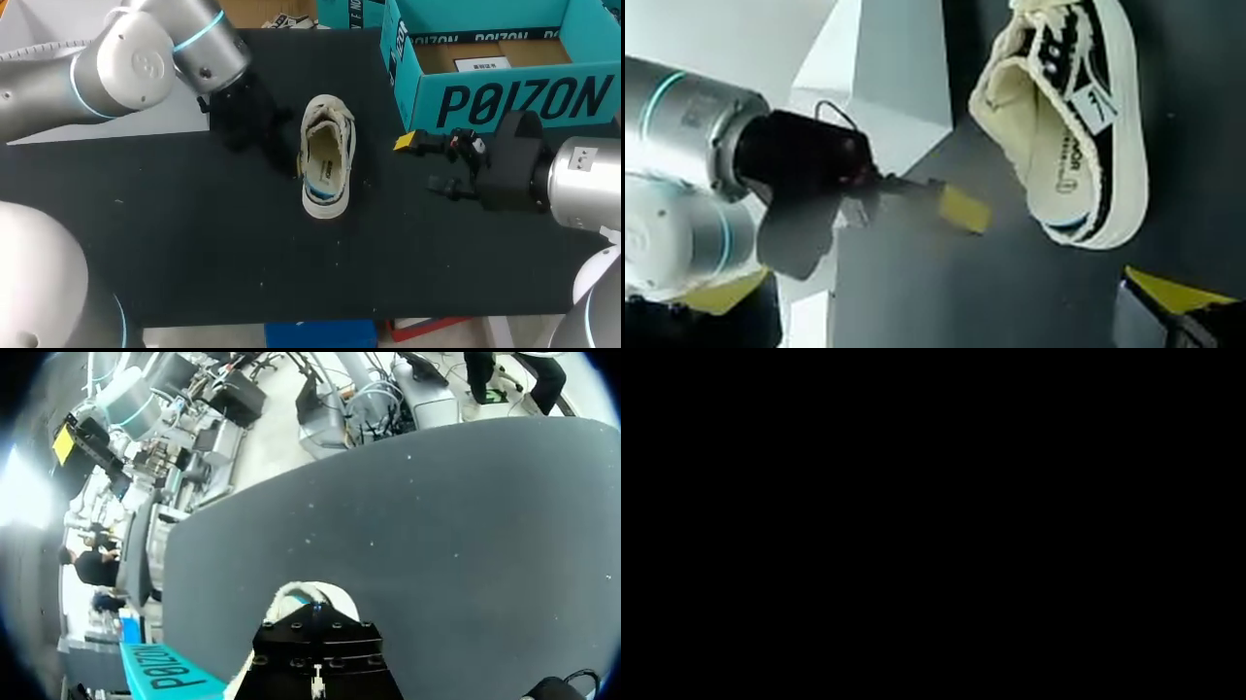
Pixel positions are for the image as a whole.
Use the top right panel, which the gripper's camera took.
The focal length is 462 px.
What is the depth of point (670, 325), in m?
0.072
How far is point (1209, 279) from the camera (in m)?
0.250
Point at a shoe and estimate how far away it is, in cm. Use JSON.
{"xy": [1067, 112], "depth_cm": 30.4}
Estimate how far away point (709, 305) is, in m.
0.085
